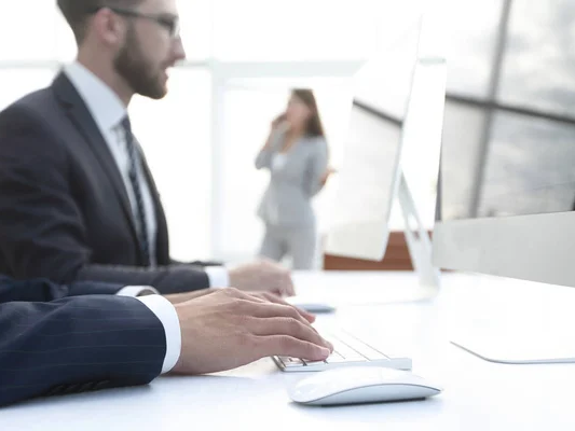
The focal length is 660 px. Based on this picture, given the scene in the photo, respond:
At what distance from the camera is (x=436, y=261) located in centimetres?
98

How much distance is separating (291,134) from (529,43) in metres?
3.39

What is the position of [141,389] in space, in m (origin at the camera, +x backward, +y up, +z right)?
(-0.57, -0.15, -0.13)

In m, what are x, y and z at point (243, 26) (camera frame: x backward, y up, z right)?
(-5.34, 1.53, -0.36)

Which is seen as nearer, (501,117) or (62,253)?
(501,117)

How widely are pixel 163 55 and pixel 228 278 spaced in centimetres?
78

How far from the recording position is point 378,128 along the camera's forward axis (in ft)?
4.37

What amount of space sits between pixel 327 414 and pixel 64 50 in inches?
219

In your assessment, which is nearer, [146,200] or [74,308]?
[74,308]

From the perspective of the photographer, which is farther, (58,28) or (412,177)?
(58,28)

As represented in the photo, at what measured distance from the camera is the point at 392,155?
119cm

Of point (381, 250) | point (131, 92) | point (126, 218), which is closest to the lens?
point (381, 250)

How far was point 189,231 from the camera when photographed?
5501 millimetres

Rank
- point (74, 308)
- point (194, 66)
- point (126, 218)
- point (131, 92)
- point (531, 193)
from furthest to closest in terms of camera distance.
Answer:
point (194, 66) > point (131, 92) > point (126, 218) > point (531, 193) > point (74, 308)

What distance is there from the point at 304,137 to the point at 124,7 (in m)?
2.35

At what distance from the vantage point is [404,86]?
45.3 inches

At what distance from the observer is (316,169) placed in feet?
13.0

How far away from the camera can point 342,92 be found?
5421mm

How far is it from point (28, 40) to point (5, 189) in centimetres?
464

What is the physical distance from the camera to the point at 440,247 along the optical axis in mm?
970

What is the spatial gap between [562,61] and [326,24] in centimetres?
487

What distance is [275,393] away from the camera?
55 centimetres

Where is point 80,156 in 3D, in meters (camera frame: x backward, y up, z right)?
(-1.40, 0.13, -0.44)
